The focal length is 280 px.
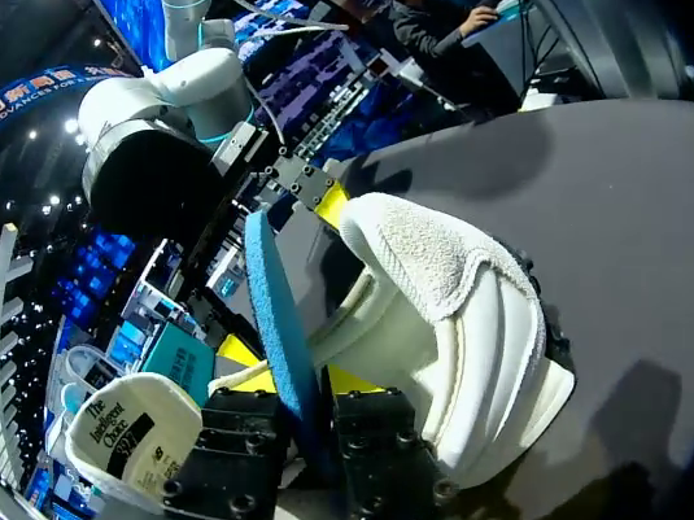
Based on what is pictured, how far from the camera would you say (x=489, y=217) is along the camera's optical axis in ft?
0.676

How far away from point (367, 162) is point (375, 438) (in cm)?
56.0

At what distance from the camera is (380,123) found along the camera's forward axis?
2.349m

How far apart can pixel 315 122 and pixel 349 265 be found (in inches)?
91.12

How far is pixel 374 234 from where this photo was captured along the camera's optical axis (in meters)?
0.079

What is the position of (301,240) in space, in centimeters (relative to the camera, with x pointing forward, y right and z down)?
(60.0, -10.0, -4.3)

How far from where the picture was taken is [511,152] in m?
0.222

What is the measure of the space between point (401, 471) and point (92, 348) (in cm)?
689.3

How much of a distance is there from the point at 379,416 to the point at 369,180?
0.454 metres

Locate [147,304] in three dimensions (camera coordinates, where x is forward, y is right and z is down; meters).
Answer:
(4.730, -4.275, 0.947)

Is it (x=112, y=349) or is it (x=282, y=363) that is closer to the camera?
(x=282, y=363)

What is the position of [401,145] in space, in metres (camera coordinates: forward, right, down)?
(0.466, 0.102, -0.208)

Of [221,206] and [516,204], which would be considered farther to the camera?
[516,204]

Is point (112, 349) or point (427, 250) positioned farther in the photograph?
point (112, 349)

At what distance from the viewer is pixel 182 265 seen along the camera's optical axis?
16.9cm

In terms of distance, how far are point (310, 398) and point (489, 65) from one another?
1270 mm

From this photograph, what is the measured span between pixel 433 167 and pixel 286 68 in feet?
7.967

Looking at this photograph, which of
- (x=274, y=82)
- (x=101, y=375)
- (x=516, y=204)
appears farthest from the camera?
(x=101, y=375)

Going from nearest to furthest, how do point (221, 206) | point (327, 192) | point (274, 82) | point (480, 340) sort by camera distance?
1. point (480, 340)
2. point (327, 192)
3. point (221, 206)
4. point (274, 82)

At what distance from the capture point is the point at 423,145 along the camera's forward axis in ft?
1.289

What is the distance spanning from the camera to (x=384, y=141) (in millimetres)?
2421

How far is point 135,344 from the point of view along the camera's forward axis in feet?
14.154

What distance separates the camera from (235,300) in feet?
2.530
